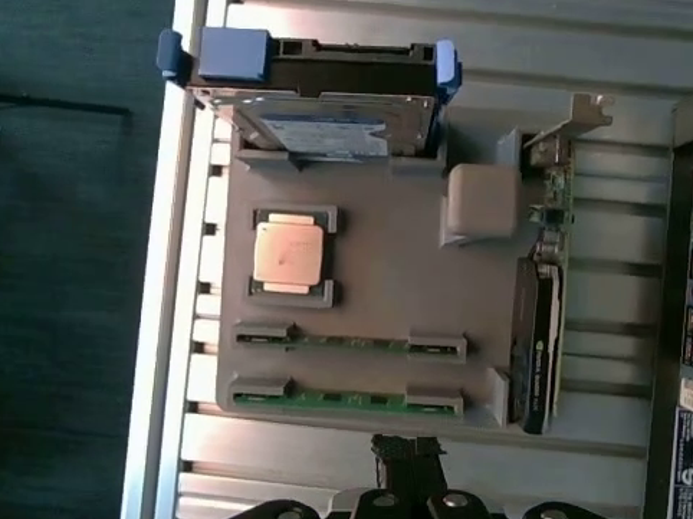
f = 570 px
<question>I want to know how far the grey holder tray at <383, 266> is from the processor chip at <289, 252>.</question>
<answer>about 2.4 inches</answer>
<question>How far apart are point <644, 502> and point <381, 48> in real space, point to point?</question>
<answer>about 12.6 inches</answer>
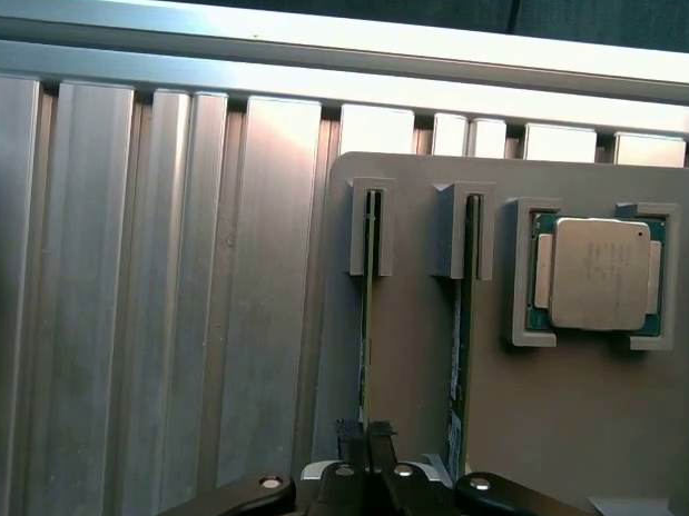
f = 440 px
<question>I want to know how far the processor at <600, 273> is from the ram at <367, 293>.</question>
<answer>about 3.6 inches</answer>
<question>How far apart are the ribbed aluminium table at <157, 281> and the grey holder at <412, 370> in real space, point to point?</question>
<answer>about 4.5 inches</answer>
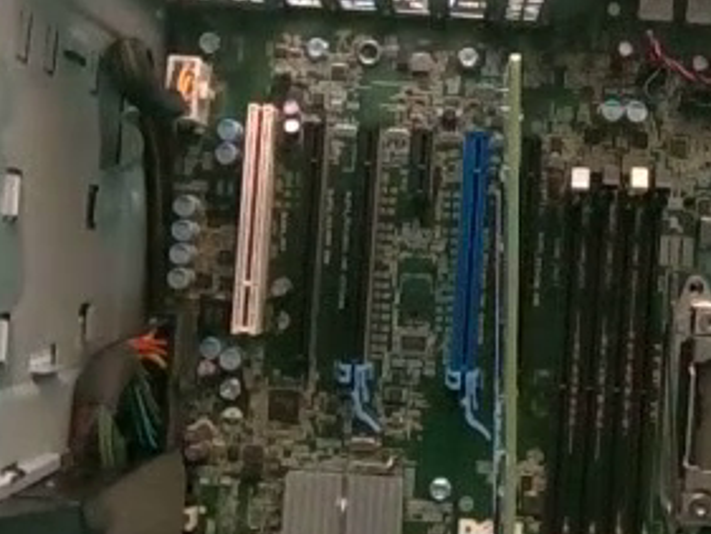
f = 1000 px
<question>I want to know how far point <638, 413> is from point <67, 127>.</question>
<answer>about 9.0 inches</answer>
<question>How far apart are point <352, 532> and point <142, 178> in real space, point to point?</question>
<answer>about 6.1 inches</answer>
